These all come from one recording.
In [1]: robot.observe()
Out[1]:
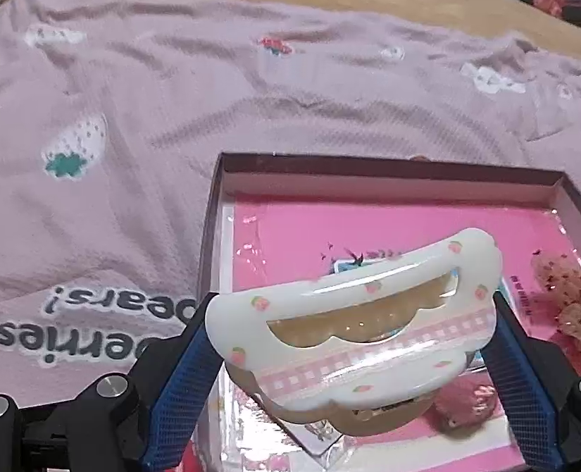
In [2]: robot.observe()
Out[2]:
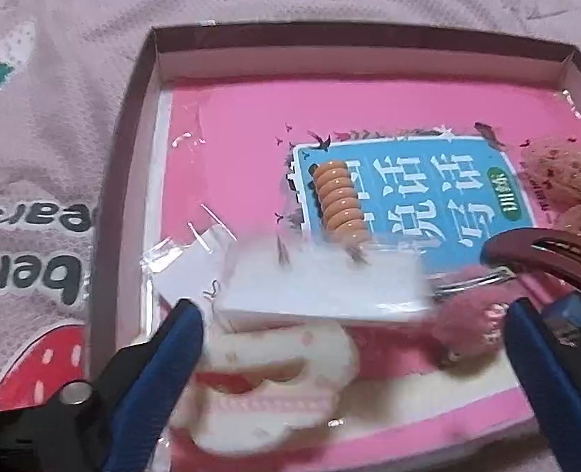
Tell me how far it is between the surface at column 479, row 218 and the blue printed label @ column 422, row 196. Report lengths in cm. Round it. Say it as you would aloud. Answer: three centimetres
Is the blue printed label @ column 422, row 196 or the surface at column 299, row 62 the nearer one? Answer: the blue printed label @ column 422, row 196
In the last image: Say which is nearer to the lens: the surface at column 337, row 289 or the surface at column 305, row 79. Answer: the surface at column 337, row 289
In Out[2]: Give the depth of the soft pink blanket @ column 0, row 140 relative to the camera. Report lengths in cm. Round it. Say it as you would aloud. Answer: twenty-one centimetres
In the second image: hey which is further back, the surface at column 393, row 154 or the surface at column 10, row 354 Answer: the surface at column 393, row 154
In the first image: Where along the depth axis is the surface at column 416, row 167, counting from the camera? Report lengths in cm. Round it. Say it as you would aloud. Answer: thirty-two centimetres
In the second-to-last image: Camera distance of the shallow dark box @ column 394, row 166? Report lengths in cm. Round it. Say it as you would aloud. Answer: thirty-two centimetres
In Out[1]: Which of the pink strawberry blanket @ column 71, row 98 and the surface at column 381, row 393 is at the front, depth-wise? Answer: the surface at column 381, row 393
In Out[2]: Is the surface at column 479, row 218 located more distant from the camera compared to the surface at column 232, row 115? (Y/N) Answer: N
